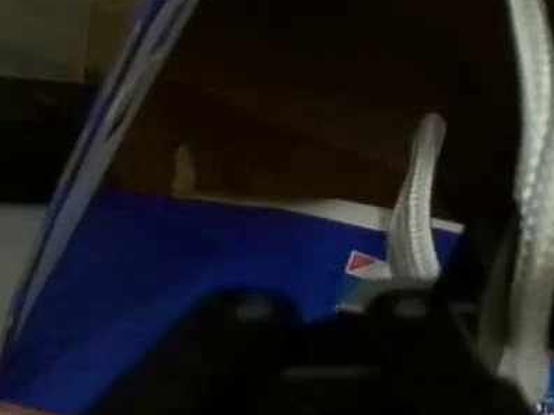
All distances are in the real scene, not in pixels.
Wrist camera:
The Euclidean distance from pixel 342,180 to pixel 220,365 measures 0.344 meters.
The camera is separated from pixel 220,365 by 0.113 meters.
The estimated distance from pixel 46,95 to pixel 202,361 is 0.302 meters.
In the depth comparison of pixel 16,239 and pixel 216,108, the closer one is pixel 16,239.
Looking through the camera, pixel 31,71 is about 0.452 meters away.
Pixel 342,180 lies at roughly 0.454 meters from the camera.
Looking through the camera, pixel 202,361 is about 0.114 meters away.
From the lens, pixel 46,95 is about 0.399 meters away.
